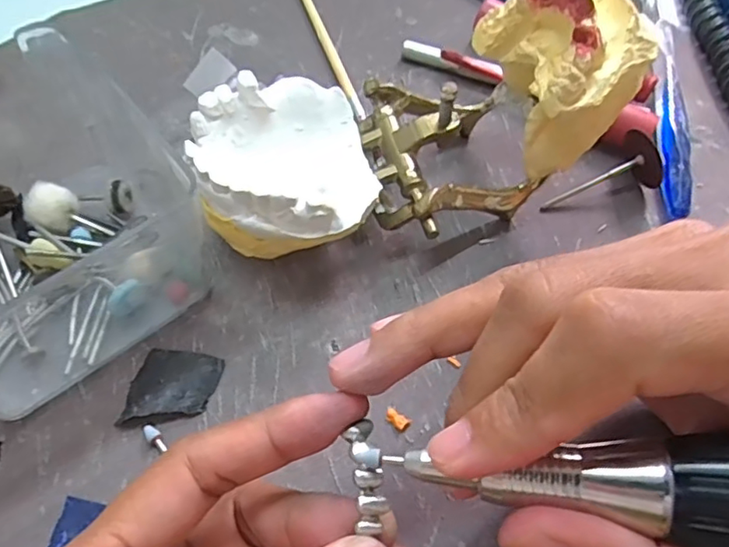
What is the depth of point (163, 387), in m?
0.199
